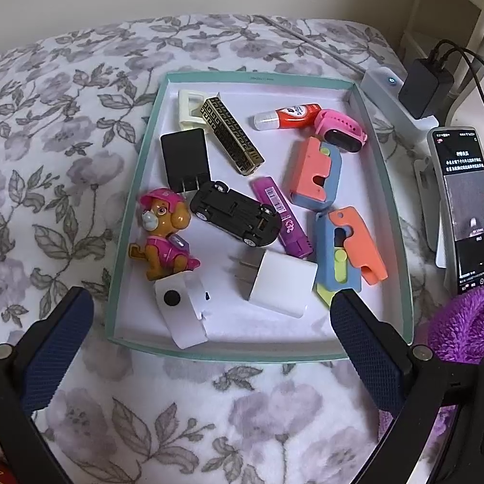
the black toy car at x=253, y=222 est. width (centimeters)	3.2
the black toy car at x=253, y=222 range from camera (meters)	0.229
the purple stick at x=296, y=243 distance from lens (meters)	0.230
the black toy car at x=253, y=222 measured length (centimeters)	7.4
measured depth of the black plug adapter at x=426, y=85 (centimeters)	23.5
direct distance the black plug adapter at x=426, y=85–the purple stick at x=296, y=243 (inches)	8.9
